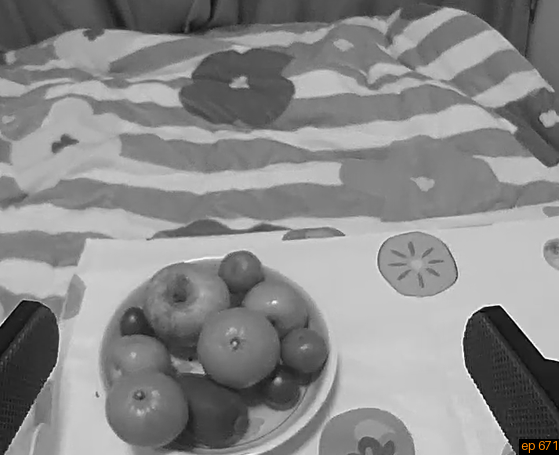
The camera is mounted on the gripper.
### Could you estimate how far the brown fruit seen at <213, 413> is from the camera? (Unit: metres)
0.328m

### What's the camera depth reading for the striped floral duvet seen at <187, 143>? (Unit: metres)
0.909m

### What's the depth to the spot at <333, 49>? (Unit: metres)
1.121m

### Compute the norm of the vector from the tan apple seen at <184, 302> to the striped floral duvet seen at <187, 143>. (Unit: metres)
0.589m

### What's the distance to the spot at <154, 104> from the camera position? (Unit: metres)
0.989m

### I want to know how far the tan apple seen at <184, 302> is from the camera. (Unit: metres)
0.373m

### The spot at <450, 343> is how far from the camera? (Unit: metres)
0.405m

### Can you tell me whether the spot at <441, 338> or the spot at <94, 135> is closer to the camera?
the spot at <441, 338>

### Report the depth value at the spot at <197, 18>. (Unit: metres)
1.193m

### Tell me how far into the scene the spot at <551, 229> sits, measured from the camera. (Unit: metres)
0.493m

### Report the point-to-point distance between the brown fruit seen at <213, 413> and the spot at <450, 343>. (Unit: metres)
0.214m

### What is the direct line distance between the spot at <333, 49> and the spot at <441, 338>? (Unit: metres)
0.892m

